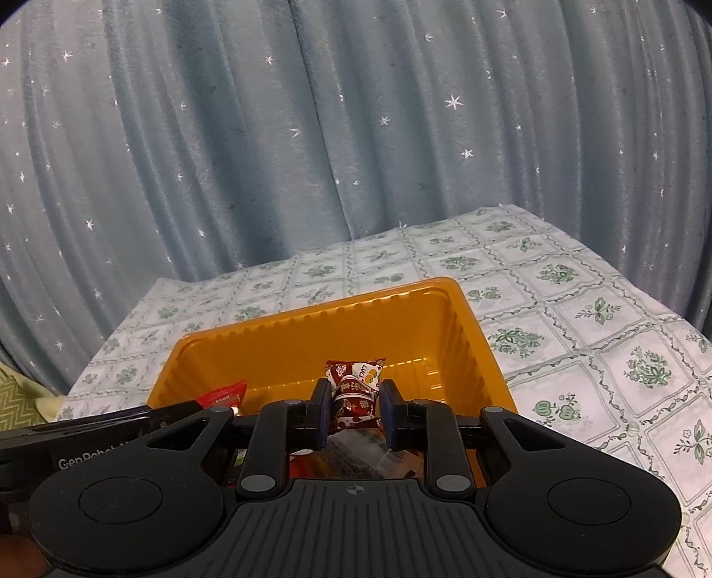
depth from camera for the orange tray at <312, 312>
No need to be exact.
Depth: 29cm.

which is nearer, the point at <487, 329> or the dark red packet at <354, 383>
The dark red packet at <354, 383> is closer to the camera.

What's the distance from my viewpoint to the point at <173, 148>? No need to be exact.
It's 53cm away.

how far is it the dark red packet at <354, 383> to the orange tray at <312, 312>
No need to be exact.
About 15cm apart.

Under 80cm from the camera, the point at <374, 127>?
Yes.

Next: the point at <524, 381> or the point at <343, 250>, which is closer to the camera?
Looks like the point at <524, 381>.

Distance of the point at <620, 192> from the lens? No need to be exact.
It's roughly 55cm from the lens.

